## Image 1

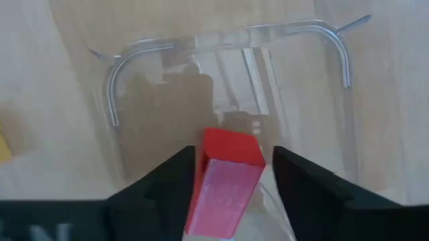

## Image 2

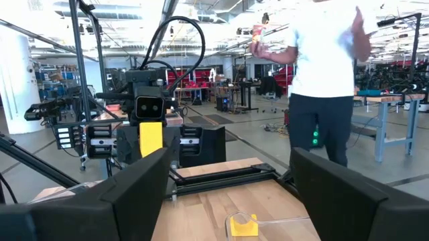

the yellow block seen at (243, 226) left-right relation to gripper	Right
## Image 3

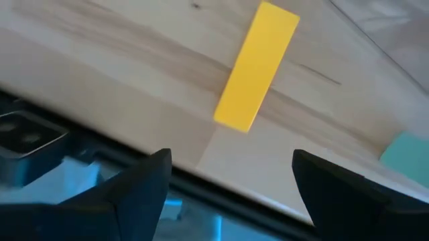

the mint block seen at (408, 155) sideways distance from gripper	Right: 6 inches
